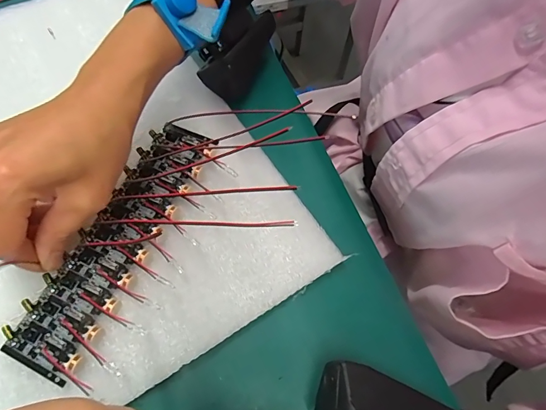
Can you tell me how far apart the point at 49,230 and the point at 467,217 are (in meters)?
0.209

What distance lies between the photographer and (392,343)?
0.751 feet

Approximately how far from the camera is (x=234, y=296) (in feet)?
0.734

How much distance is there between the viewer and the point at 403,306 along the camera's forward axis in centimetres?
23.9

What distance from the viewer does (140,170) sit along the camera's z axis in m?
0.249

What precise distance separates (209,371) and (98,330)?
63 mm

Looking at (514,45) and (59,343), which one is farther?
(59,343)

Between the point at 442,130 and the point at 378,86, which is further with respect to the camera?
the point at 378,86

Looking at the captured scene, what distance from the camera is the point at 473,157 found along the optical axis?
18.4cm

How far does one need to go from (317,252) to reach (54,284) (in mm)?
152

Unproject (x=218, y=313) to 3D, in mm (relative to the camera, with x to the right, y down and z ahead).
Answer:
(-31, 61, 220)

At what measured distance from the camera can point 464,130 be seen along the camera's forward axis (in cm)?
19.2

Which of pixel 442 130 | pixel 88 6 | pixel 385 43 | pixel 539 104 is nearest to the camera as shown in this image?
pixel 539 104

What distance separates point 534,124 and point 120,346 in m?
0.227

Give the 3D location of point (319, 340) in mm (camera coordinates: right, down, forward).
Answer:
(27, 78, 227)

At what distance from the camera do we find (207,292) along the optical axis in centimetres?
22.3

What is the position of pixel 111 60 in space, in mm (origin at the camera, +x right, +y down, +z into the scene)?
(-86, -77, 205)

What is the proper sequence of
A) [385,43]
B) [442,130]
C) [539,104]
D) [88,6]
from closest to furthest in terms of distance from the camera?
[539,104] < [442,130] < [385,43] < [88,6]

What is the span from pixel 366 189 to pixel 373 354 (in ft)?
0.556

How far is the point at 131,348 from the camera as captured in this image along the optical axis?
20.8 cm

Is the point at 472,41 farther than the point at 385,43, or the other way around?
the point at 385,43

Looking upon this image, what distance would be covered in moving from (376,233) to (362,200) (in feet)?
0.107

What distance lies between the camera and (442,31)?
19.5 centimetres
